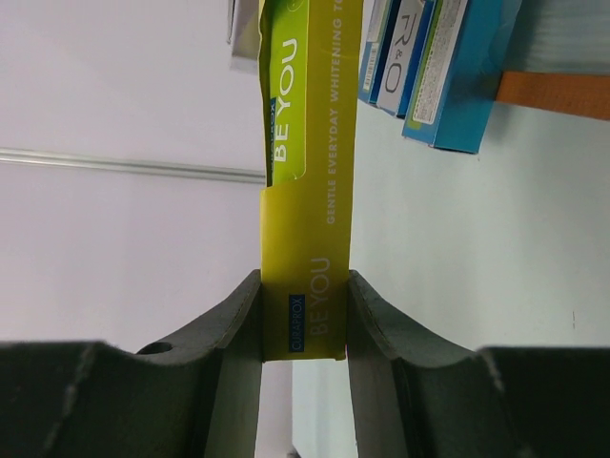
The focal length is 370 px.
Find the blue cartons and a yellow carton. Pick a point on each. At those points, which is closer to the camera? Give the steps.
Blue cartons: at (448, 76), depth ≈ 23.8 cm
Yellow carton: at (307, 191), depth ≈ 11.8 cm
Comparison: 11.8 < 23.8
Closer: yellow carton
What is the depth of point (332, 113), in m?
0.114
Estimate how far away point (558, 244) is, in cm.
22.2
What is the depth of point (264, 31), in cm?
12.2
